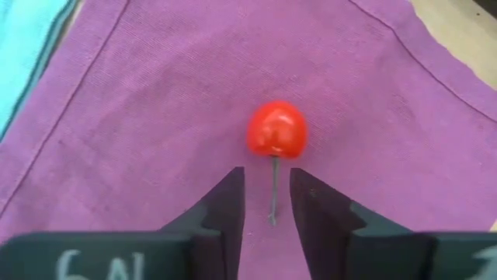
Up or down, going by the wrist camera, to point the end effector at the glossy red cherry seen at (277,130)?
up
